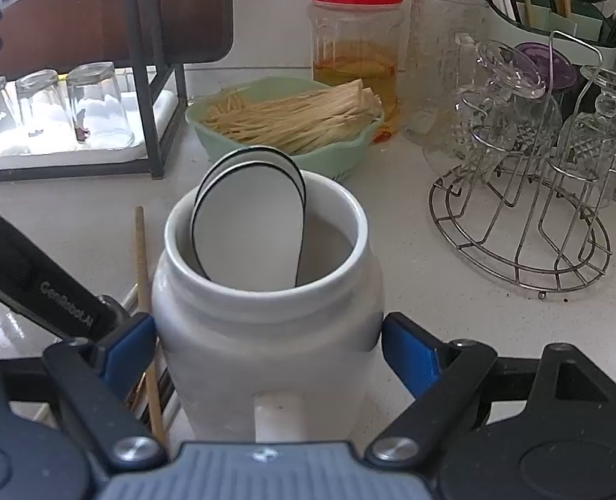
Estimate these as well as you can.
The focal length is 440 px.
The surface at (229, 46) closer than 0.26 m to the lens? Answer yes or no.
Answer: No.
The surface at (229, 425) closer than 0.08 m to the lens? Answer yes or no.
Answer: No.
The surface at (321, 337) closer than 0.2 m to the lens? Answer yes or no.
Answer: Yes.
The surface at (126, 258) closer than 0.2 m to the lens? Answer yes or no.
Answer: No.
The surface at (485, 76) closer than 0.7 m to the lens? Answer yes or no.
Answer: Yes.
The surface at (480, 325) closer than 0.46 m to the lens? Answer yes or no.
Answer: Yes.
